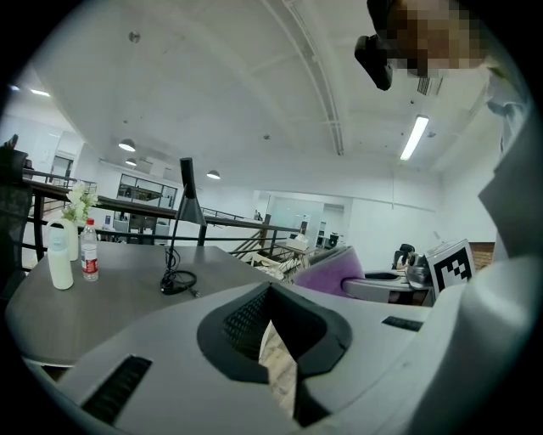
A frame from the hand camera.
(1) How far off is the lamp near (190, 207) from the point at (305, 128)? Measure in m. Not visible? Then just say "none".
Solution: 3.40 meters
